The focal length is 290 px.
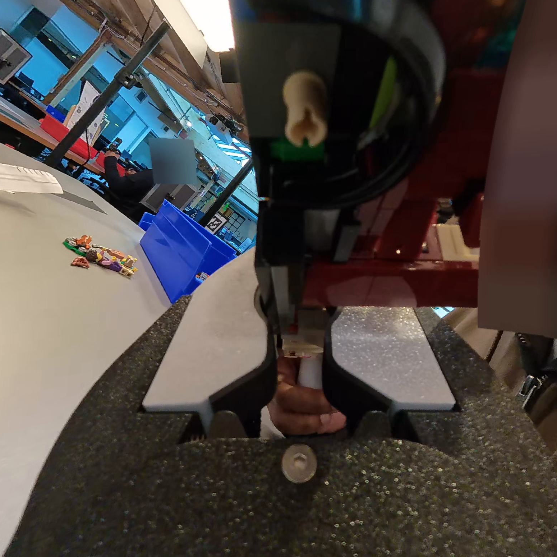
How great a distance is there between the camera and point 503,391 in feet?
0.20

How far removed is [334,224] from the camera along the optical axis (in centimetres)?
6.3

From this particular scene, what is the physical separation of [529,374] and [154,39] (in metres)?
0.97

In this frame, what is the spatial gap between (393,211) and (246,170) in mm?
1744

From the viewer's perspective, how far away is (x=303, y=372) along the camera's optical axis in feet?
0.79

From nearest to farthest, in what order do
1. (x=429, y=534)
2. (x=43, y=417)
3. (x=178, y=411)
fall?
(x=429, y=534) < (x=178, y=411) < (x=43, y=417)

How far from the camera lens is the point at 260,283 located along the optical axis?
78mm

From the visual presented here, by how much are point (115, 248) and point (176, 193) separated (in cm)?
167.4

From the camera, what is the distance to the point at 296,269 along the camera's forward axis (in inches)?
2.67

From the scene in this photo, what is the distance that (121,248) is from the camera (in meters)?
0.50

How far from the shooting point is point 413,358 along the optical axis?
0.07m

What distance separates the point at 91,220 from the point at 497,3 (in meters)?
0.60

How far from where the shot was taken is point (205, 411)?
6.5cm

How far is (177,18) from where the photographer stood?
67.9cm

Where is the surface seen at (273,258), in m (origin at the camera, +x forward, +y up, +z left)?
(0.066, 0.005, 0.001)

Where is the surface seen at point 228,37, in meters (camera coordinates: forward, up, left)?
(0.727, 0.621, 0.126)

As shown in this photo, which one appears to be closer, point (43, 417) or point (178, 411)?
point (178, 411)

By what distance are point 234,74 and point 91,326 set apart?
0.81 meters

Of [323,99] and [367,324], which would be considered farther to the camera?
[367,324]

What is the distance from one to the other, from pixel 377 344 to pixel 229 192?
169.2 centimetres

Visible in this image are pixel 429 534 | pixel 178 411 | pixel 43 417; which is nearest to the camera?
pixel 429 534

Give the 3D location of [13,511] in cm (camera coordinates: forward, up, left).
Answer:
(11.8, -8.4, 9.6)
